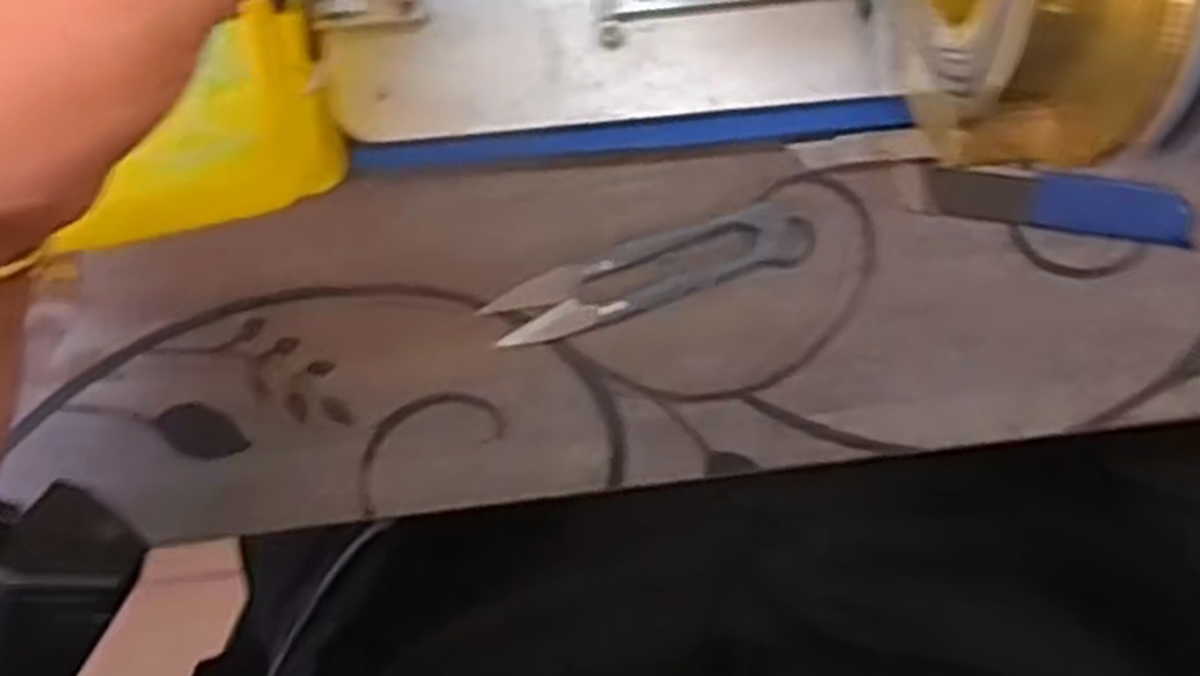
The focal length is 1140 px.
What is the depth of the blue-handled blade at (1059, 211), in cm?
37.7
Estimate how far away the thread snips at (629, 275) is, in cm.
38.5
